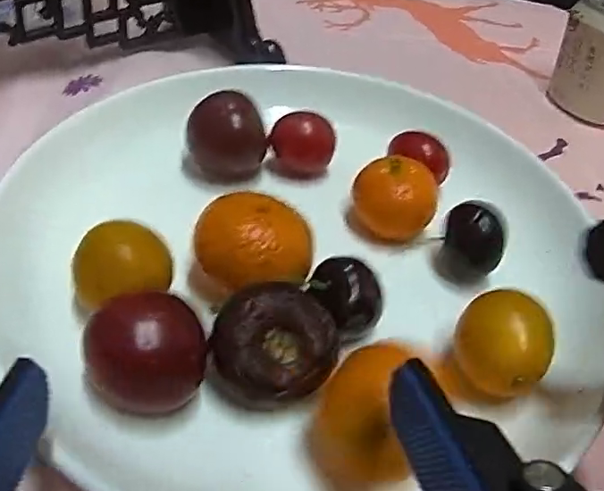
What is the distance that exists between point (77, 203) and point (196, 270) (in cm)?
6.2

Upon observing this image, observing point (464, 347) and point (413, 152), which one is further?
point (413, 152)

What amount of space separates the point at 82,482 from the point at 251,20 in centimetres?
30.8

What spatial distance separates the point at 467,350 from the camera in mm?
175

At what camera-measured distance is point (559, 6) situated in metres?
1.111

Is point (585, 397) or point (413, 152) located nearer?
point (585, 397)

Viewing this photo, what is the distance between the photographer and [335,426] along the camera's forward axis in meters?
0.146

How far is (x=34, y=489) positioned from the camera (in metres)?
0.144

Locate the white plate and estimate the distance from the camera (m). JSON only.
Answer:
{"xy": [75, 151], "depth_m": 0.232}

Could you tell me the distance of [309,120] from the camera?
0.255 m

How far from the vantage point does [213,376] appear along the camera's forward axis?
0.590ft

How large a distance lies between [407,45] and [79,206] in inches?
12.07

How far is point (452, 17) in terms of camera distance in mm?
490

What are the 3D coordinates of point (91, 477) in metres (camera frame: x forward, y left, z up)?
(0.119, 0.050, -0.058)

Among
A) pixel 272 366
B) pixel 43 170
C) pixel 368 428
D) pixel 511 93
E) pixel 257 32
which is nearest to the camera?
pixel 368 428

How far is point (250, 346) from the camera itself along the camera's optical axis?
16.3cm

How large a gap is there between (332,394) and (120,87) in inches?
10.00

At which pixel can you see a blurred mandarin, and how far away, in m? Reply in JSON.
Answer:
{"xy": [361, 411], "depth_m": 0.144}

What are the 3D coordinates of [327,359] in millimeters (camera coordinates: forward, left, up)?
(171, -9, -36)
